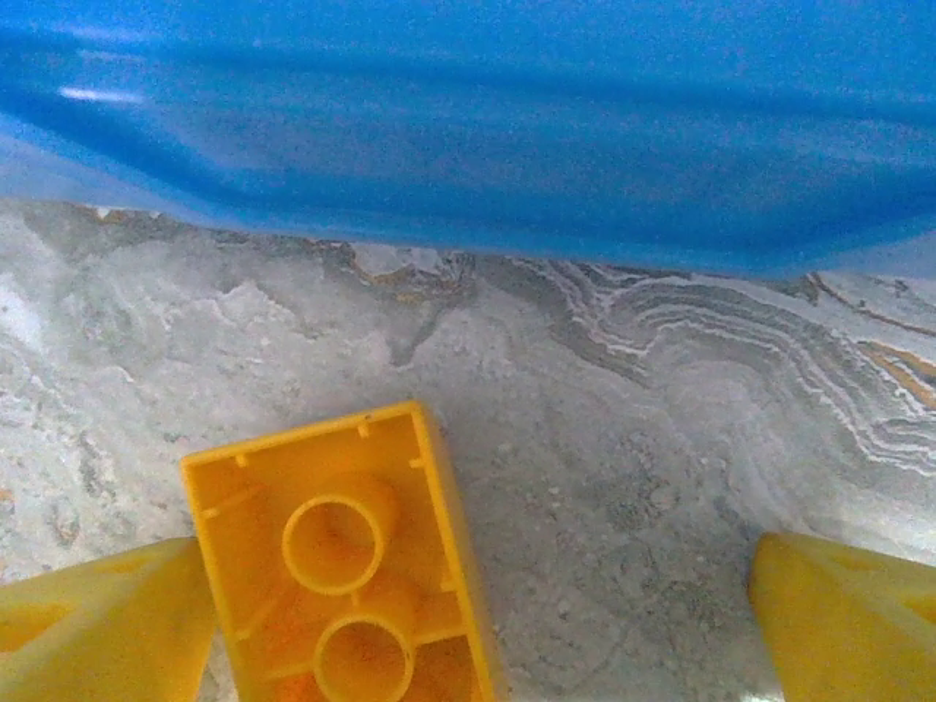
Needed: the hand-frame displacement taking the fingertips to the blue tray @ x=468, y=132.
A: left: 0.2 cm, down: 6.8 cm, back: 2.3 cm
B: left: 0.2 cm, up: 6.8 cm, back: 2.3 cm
B

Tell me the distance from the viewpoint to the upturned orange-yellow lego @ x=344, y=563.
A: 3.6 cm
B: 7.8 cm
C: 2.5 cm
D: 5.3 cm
B

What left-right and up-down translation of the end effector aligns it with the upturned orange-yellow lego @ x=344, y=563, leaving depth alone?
Left: 1.9 cm, up: 1.2 cm.

